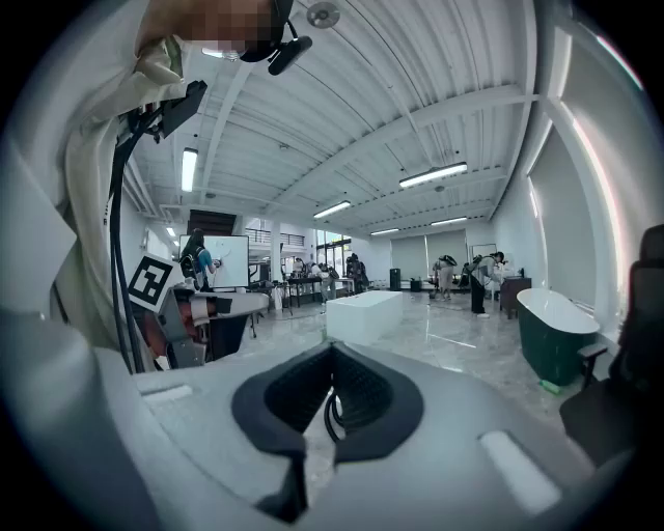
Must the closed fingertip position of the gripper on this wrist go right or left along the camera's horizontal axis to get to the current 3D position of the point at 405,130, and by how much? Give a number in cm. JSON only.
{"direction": "right", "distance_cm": 89.6}

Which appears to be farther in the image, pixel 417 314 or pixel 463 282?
pixel 463 282

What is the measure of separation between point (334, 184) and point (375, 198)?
4.354 feet

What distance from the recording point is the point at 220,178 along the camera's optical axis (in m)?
2.43

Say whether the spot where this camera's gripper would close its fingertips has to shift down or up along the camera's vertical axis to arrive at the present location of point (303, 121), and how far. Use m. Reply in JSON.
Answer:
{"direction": "up", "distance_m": 1.885}

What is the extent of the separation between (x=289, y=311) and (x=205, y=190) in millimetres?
3410

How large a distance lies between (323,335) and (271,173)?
3025 millimetres

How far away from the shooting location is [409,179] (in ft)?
7.92

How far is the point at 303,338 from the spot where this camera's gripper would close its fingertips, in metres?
2.53

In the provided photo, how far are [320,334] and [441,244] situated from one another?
5126mm

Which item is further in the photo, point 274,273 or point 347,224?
point 347,224

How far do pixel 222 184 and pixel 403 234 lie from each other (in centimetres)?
560.8

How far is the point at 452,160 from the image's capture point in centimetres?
209.9

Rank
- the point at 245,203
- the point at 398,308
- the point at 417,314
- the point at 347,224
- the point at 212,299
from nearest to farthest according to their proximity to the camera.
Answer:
1. the point at 212,299
2. the point at 398,308
3. the point at 417,314
4. the point at 245,203
5. the point at 347,224

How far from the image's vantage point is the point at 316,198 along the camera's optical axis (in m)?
3.83

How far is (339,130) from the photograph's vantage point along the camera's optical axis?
175.1 centimetres

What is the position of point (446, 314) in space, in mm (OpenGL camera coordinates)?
(2522, -1150, -2937)

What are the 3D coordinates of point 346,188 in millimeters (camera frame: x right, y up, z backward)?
(281, 1750, -3387)

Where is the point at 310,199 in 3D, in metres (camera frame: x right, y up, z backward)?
(-0.608, 1.678, -3.875)

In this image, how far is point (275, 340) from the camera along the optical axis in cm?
219.4

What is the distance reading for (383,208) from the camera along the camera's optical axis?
14.763ft

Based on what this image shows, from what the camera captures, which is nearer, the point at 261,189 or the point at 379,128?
the point at 379,128

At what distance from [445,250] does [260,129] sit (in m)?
6.10

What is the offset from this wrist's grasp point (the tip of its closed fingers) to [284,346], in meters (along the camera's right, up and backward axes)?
(-0.696, -1.143, -1.905)

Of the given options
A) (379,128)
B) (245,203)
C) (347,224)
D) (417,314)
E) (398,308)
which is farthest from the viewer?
(347,224)

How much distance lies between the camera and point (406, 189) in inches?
133.12

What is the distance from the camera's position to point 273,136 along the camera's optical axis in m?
1.74
